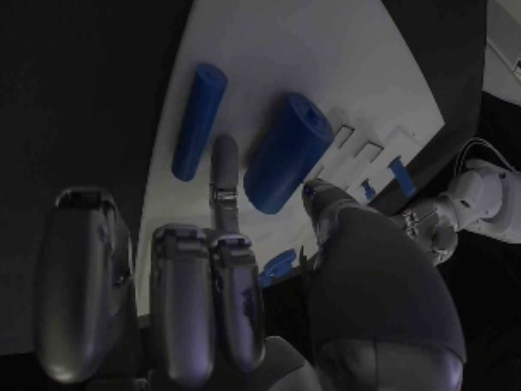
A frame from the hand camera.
From the camera's view, which side of the thinner blue cylinder @ (201, 122) faces away from the thick blue cylinder @ (285, 150), right or left, so a sideways reach there won't hit the thick blue cylinder @ (285, 150)?
(A) right
(B) left
-> B
Which way, right or left, would the thinner blue cylinder @ (201, 122) travel in the picture if someone kicked it straight away from the thick blue cylinder @ (285, 150)?
(A) right
(B) left
-> B
